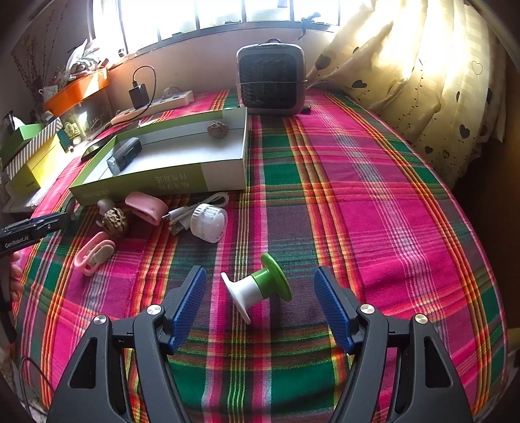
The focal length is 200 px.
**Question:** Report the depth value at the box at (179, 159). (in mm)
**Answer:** Somewhere near 241 mm.

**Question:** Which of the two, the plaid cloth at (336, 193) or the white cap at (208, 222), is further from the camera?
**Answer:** The plaid cloth, I'd say.

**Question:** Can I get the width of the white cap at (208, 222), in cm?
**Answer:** Looks like 2.8 cm.

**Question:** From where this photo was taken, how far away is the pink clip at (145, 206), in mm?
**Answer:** It's about 159 mm away.

